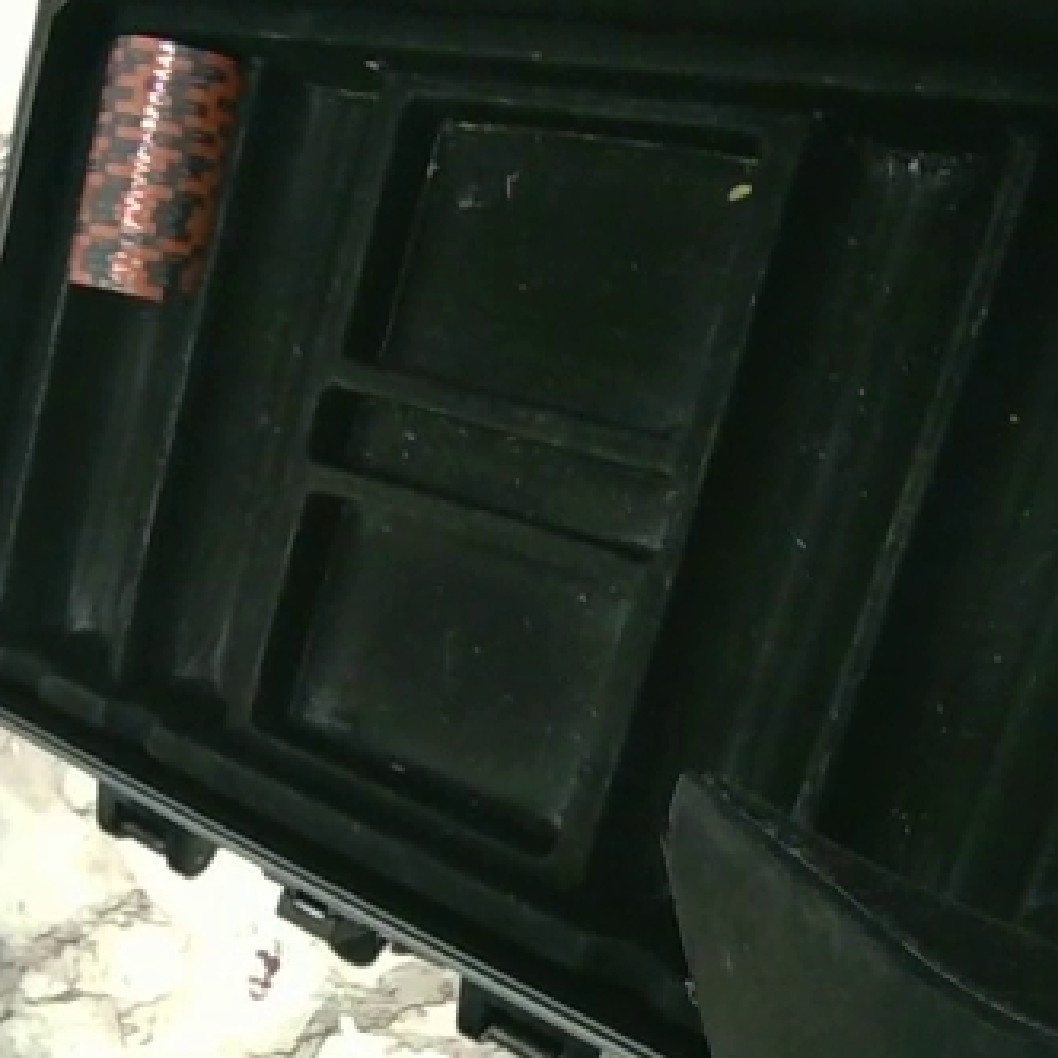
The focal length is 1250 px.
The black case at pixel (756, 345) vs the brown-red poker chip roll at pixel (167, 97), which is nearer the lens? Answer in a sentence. Between the black case at pixel (756, 345) and the brown-red poker chip roll at pixel (167, 97), the lens is nearest to the black case.
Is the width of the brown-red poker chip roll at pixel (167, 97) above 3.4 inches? nope
